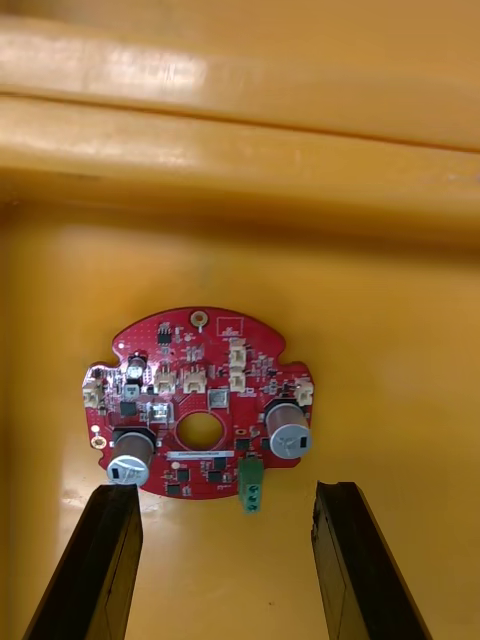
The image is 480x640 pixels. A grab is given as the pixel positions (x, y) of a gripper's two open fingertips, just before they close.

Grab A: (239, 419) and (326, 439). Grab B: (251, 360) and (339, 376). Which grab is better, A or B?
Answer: A

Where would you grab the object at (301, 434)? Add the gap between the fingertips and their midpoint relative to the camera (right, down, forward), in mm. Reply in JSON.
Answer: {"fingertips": [[221, 399], [351, 437]], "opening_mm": 56, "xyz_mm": [23, 43, 156]}

